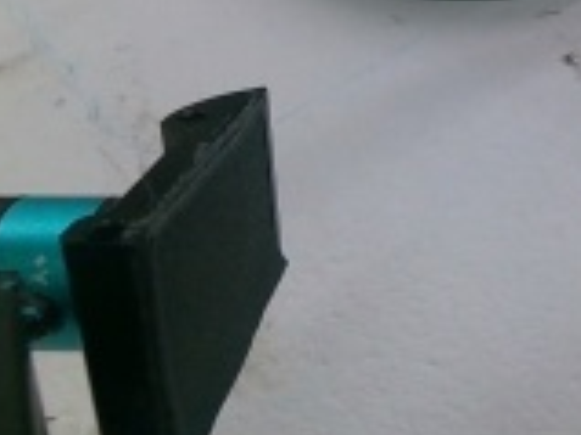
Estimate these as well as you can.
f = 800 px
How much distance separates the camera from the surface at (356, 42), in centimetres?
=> 24.7 centimetres
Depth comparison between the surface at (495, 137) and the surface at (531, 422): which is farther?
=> the surface at (495, 137)
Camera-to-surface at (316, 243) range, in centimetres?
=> 20.4 centimetres
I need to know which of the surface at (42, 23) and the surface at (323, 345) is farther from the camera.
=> the surface at (42, 23)
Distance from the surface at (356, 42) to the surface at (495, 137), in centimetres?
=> 6.0 centimetres
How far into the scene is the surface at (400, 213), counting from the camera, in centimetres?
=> 20.4 centimetres
